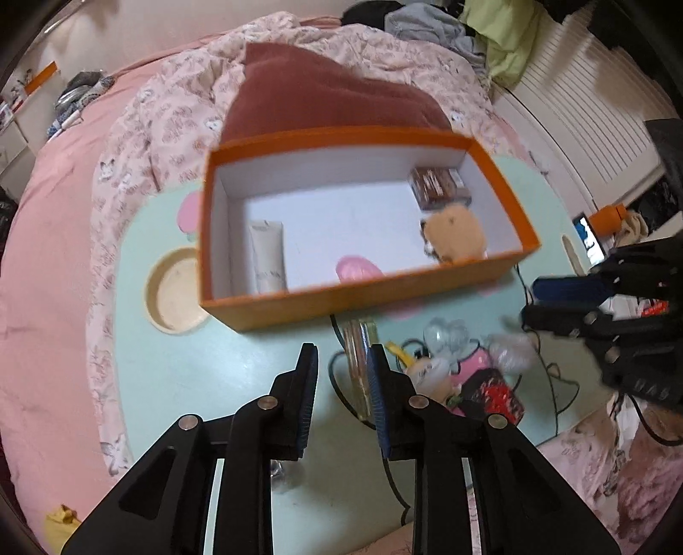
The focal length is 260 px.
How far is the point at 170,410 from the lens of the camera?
0.154 metres

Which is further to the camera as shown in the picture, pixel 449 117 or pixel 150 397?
pixel 449 117

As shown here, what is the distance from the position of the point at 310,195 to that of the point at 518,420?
26.5 cm

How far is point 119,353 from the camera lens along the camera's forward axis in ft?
0.531

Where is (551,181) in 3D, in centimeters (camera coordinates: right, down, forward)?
(68.2, -33.8, 58.9)

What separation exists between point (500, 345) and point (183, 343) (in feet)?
0.834

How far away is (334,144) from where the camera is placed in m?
0.193

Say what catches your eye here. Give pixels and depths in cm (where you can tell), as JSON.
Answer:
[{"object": "maroon cloth", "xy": [325, 98], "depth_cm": 24.1}, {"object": "brown packet", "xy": [438, 188], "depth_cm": 22.5}, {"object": "small doll", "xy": [427, 372], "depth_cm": 15.4}, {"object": "tan plush toy", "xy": [455, 237], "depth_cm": 20.4}, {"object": "orange box", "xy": [363, 295]}, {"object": "orange bottle", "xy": [611, 216]}]

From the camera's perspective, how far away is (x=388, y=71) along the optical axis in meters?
0.558

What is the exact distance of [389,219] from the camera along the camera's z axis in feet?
0.753

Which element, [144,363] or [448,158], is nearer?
[144,363]

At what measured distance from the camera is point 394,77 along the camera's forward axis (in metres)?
0.551

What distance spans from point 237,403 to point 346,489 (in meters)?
0.102

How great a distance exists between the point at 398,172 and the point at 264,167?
0.419 feet

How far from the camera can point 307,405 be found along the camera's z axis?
0.086m

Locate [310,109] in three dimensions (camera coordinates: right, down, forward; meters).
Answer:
(-0.032, -0.193, 0.240)

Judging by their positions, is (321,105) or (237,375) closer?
(237,375)

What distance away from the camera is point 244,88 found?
253 millimetres
